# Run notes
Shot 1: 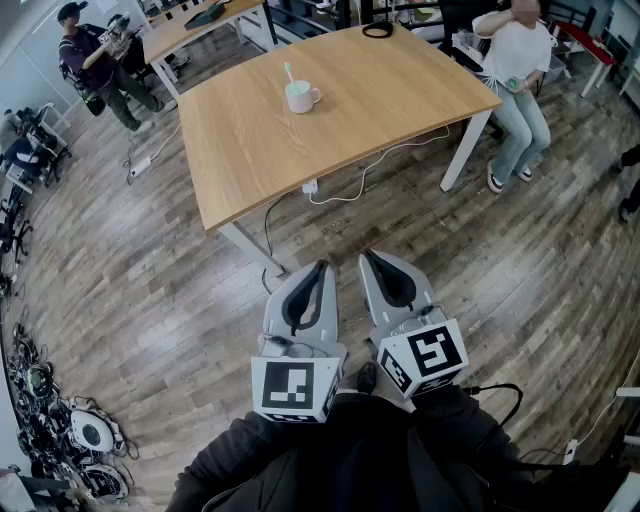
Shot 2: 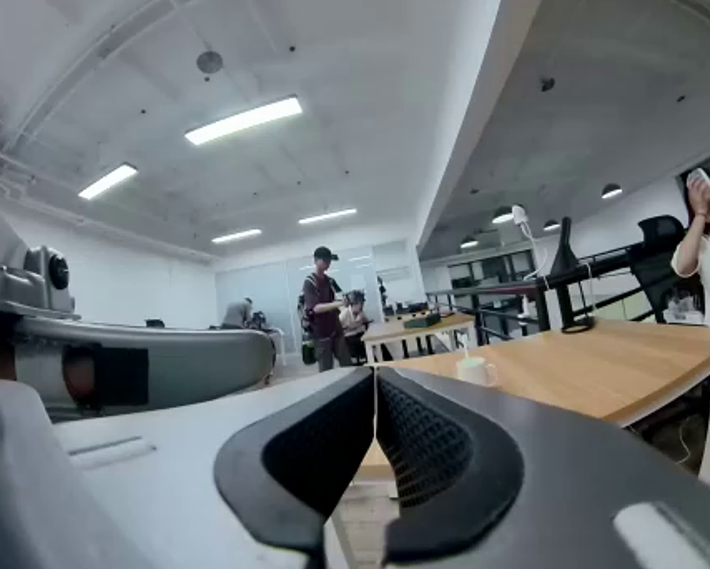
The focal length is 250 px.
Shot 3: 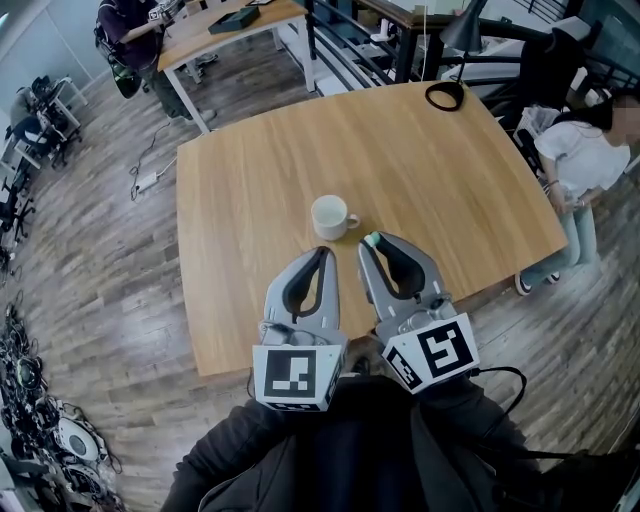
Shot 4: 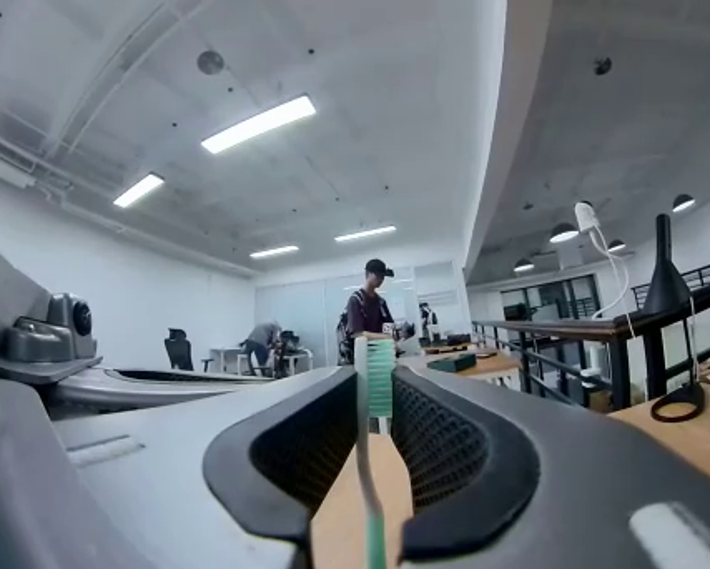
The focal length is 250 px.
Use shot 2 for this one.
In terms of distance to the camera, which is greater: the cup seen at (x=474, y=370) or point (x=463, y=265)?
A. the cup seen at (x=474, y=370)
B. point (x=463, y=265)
B
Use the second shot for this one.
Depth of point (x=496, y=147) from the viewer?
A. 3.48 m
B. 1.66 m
A
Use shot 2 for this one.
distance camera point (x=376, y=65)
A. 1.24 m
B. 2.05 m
B
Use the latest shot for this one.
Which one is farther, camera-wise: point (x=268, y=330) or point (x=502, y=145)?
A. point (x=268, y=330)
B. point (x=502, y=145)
A
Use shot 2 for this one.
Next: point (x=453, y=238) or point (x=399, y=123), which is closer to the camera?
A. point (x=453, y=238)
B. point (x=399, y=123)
B
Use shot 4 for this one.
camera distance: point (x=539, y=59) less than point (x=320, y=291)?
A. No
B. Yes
B
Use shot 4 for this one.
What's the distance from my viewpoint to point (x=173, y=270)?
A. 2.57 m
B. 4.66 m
B
